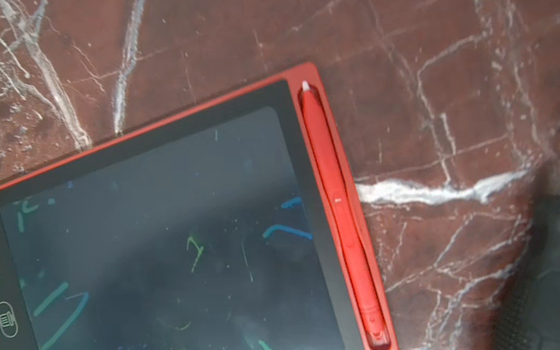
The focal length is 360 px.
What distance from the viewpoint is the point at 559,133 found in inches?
6.58

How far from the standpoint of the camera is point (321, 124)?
175 millimetres

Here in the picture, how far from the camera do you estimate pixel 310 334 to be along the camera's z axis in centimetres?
17.6

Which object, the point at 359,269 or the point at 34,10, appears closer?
the point at 359,269

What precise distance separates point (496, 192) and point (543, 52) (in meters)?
0.059

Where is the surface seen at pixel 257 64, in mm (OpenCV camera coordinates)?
(-12, -51, 182)

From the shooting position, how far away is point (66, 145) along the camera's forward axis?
0.641 ft

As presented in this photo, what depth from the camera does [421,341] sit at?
174 mm

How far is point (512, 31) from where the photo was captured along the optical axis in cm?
16.9

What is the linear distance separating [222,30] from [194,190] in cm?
7.7

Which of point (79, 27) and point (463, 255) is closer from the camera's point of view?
point (463, 255)

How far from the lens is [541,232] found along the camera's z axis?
0.155 m

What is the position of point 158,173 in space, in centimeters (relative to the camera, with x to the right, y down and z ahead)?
(-6.5, -0.1, 18.5)

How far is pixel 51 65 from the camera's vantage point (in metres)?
0.196

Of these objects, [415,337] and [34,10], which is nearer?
[415,337]

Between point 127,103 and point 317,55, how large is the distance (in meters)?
0.103

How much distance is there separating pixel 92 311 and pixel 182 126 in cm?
11.0

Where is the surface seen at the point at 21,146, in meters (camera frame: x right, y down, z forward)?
(-0.153, -0.016, 0.199)

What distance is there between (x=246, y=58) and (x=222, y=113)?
29 millimetres

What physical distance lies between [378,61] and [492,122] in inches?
2.22

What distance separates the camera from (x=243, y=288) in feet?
0.590
